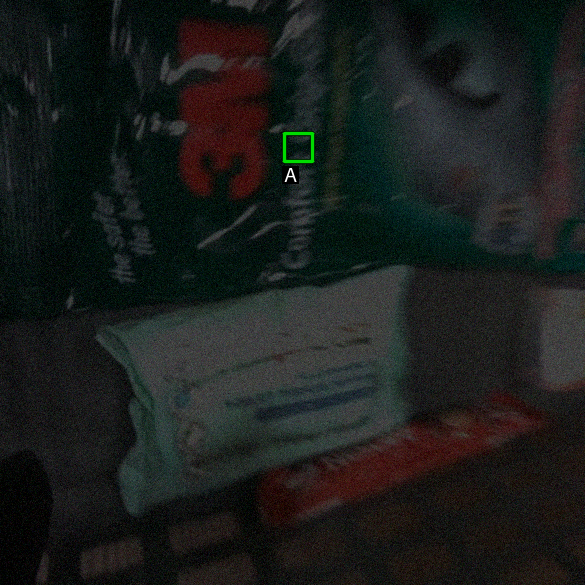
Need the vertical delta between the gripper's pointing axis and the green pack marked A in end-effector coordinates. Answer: 3.4 cm up
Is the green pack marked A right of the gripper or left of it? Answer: left
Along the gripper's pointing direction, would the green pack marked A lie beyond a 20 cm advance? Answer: no
